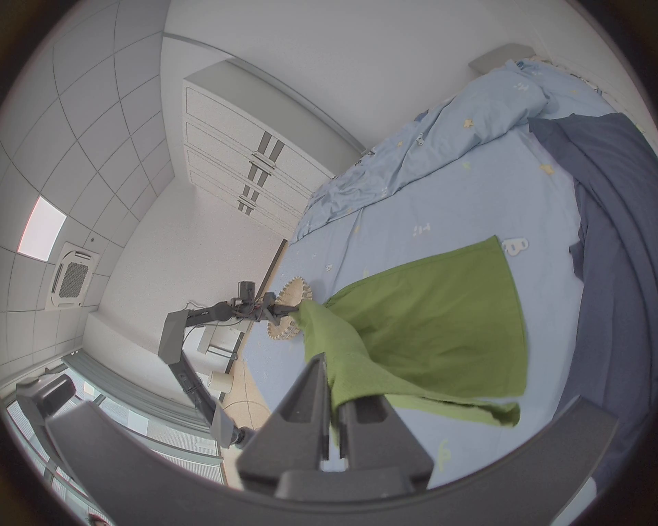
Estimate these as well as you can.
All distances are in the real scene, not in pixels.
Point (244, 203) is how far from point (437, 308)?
Roughly 2417 millimeters
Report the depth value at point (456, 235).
Roughly 328 millimeters
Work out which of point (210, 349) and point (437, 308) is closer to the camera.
Point (437, 308)
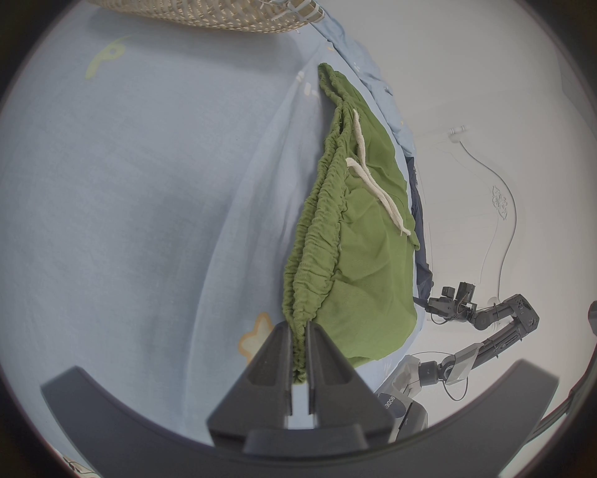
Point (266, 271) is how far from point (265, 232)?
Roughly 23 millimeters
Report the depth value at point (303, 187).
Roughly 125 millimeters
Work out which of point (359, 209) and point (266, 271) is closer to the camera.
Point (266, 271)
